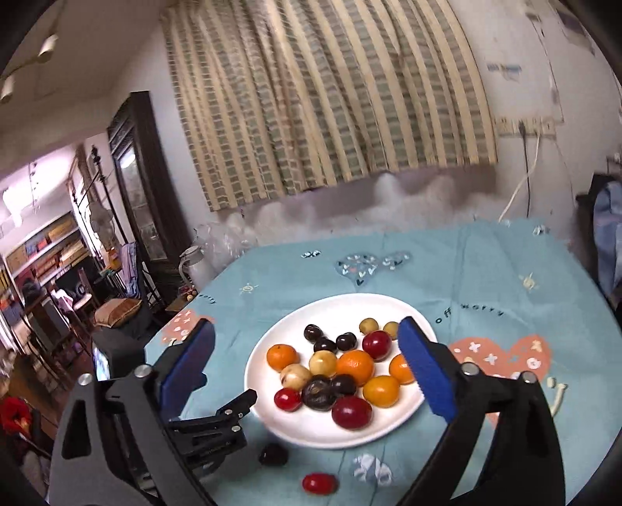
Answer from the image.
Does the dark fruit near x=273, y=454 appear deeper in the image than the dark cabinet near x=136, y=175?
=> no
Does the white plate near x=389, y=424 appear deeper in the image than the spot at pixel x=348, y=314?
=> no
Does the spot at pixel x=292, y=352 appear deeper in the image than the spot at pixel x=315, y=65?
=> no
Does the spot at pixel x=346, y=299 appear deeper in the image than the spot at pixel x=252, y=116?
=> no
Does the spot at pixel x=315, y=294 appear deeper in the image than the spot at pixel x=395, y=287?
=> yes
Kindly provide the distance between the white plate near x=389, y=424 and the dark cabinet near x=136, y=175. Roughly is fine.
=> 71 inches
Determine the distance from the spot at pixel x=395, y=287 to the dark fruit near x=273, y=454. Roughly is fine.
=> 13 inches
